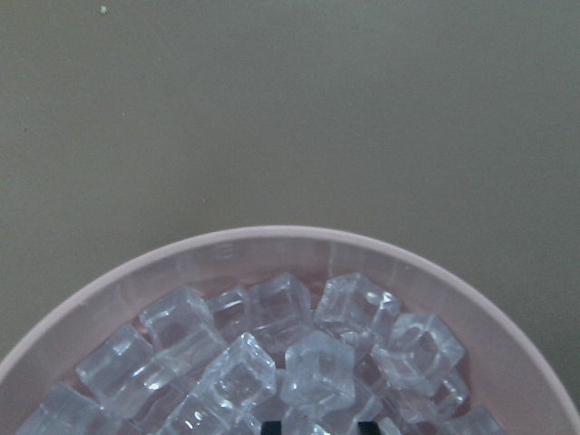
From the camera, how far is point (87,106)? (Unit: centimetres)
around 22.7 cm

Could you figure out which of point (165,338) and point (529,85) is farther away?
point (529,85)

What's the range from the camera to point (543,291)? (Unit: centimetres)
around 23.2 cm

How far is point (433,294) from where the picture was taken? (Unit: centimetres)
around 15.6 cm

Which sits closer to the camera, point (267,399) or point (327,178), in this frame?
point (267,399)

